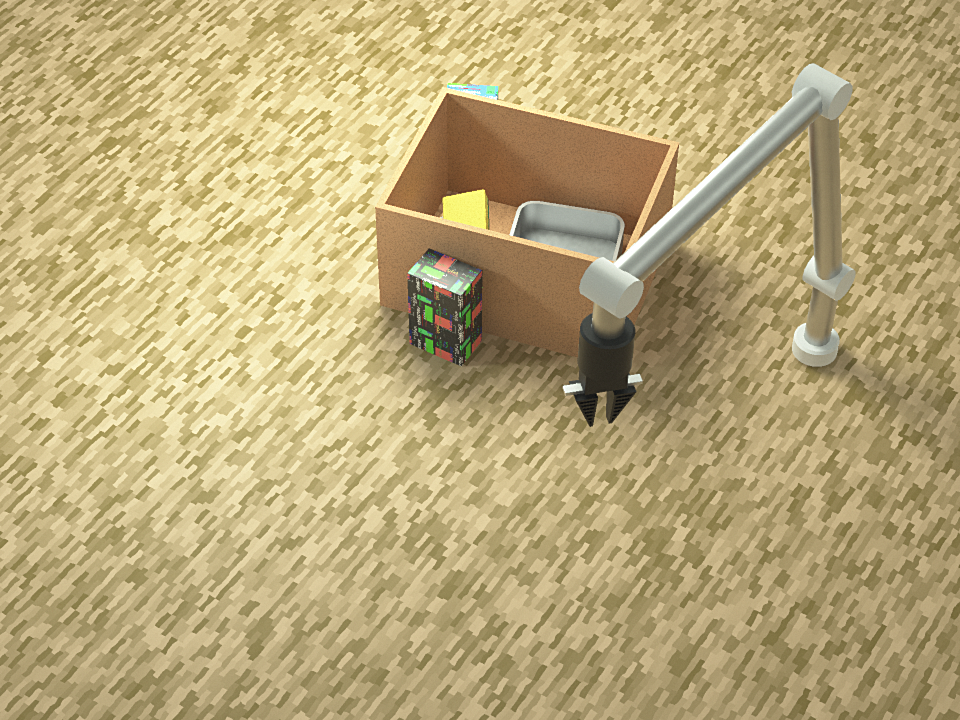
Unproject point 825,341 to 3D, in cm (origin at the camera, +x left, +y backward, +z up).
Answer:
(-54.0, -304.8, 2.9)

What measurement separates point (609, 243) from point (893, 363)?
509mm

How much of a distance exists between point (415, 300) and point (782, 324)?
598 millimetres

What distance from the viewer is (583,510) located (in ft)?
9.45

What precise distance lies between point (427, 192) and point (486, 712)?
947mm

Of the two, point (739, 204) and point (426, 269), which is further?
point (739, 204)

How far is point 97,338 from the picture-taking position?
3.10 metres

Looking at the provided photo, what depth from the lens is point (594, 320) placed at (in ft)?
8.04

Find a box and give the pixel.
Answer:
(445, 306)

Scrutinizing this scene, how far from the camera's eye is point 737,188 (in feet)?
8.18

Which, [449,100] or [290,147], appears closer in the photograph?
[449,100]

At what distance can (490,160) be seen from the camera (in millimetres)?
3248

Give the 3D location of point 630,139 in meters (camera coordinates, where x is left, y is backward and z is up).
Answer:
(-0.240, -3.109, 0.352)

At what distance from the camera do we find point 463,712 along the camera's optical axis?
2649mm

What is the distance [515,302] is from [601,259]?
0.63 metres

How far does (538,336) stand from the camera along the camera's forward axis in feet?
10.10

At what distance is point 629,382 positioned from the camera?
100.21 inches

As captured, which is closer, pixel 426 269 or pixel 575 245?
pixel 426 269
